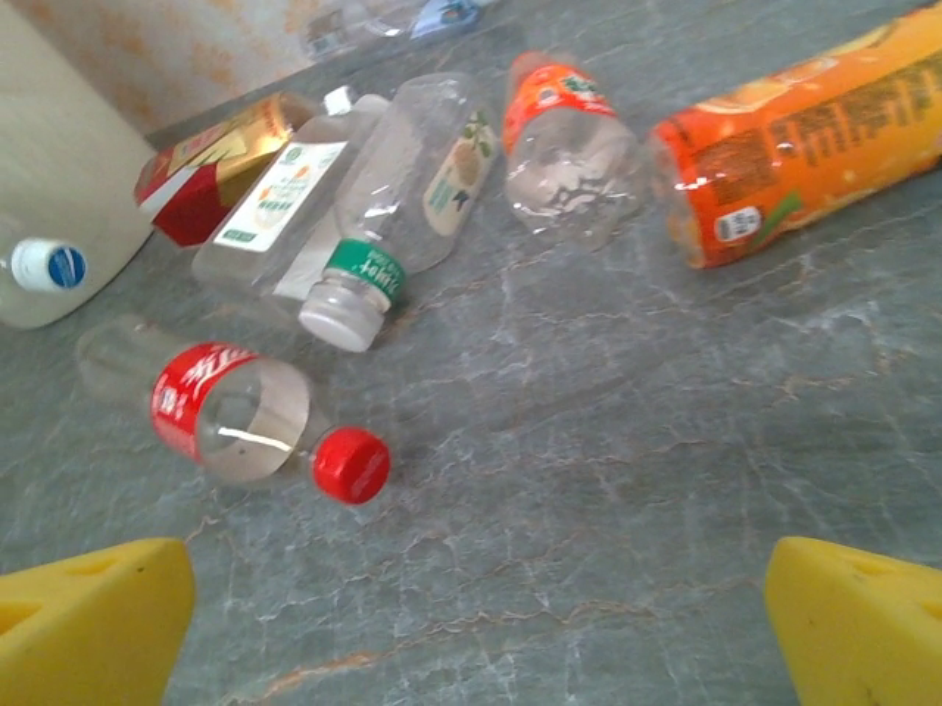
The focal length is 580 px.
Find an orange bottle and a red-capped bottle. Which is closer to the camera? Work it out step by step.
Orange bottle: pixel (795, 147), depth ≈ 19.9 cm
Red-capped bottle: pixel (236, 418), depth ≈ 25.8 cm
Compare the depths: 19.9 < 25.8
Answer: orange bottle
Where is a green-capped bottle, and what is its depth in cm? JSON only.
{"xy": [390, 214], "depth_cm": 29.6}
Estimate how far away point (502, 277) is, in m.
0.30
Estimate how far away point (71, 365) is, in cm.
47.0
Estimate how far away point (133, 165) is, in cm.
53.2
